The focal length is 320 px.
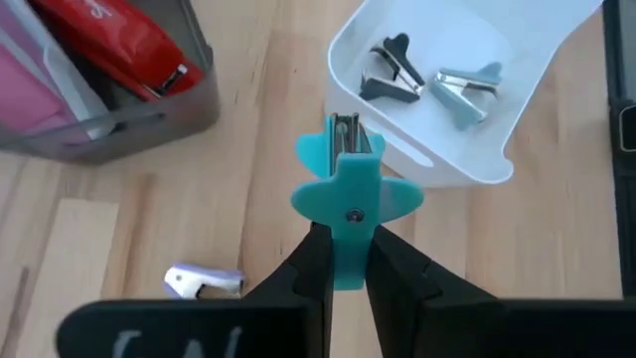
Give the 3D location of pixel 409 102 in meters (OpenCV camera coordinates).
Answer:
(0.078, -0.069, 0.279)

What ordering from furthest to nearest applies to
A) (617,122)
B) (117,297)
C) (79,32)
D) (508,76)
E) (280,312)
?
(617,122) > (508,76) > (117,297) > (79,32) > (280,312)

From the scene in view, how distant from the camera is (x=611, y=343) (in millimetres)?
35

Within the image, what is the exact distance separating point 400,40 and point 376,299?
0.226 meters

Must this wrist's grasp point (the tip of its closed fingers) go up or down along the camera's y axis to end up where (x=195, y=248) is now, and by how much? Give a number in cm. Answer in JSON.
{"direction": "down", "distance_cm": 3.0}

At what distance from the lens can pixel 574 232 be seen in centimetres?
28.7

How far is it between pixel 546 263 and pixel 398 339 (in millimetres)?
275

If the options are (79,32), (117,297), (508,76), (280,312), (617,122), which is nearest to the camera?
(280,312)

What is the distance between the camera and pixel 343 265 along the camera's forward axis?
0.096 metres

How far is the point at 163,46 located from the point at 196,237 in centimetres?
13.2

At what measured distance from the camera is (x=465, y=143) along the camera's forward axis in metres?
0.269

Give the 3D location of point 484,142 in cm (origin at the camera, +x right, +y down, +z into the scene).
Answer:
(12.3, -3.0, 24.1)

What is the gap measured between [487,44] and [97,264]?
37.7 cm

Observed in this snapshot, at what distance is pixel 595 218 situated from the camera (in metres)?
0.292

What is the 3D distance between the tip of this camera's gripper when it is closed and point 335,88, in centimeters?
12.0

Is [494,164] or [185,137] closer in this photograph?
[494,164]

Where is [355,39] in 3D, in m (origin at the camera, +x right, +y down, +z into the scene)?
(0.026, -0.108, 0.241)

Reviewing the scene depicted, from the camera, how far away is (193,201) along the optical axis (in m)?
0.245

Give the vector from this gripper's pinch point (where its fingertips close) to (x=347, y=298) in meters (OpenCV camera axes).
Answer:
(0.010, 0.070, 0.138)

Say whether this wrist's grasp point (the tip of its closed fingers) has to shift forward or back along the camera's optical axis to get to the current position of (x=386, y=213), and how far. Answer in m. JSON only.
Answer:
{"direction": "back", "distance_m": 0.019}

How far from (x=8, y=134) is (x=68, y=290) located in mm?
110

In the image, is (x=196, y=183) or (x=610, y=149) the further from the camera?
(x=610, y=149)

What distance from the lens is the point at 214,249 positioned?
9.47 inches

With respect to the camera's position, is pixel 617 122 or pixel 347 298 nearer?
pixel 347 298

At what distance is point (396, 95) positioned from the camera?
26.9 cm

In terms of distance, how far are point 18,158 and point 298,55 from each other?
0.745 ft

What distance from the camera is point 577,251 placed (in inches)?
11.19
